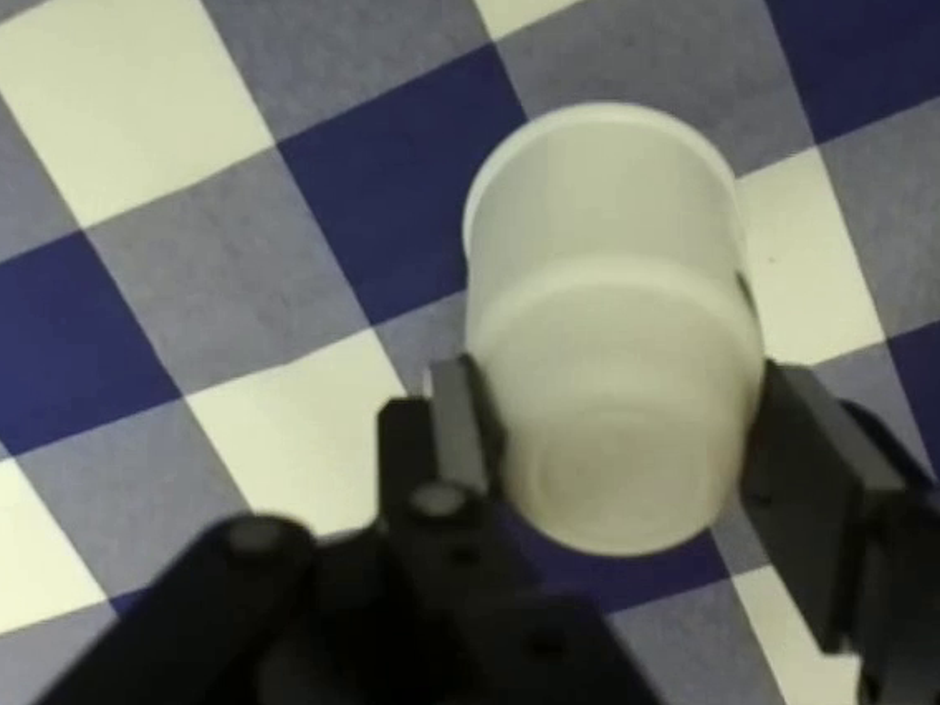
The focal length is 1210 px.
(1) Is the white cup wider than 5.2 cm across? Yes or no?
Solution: no
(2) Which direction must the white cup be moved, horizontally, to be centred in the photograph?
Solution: left
